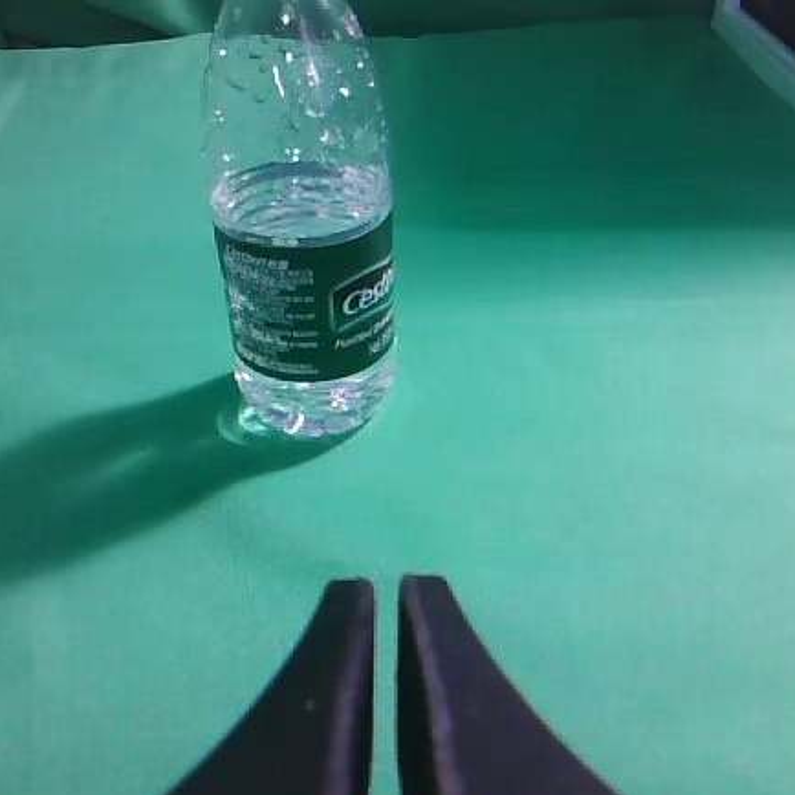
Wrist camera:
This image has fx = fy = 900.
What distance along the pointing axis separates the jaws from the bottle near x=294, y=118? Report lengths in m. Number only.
0.175
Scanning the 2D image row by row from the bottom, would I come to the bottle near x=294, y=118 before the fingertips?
no
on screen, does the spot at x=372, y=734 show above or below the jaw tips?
below
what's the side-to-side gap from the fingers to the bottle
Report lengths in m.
left by 0.026
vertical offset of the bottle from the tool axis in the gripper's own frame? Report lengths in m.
up by 0.058
